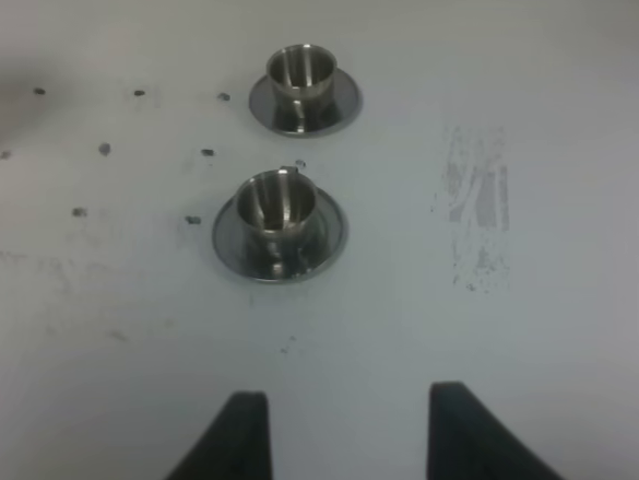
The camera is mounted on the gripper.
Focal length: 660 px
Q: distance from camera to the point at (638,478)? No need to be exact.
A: 10cm
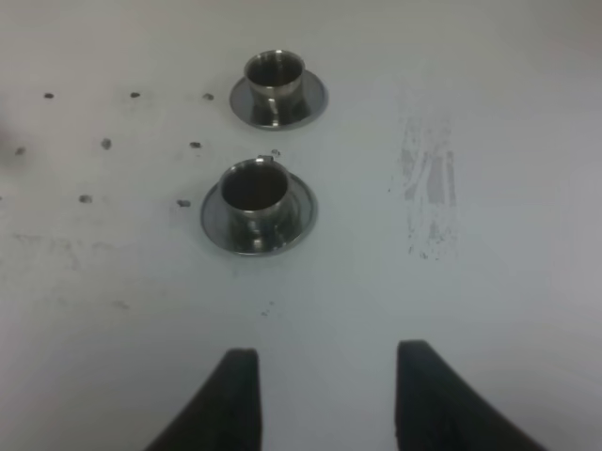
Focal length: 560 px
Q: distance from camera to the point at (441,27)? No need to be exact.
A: 63cm
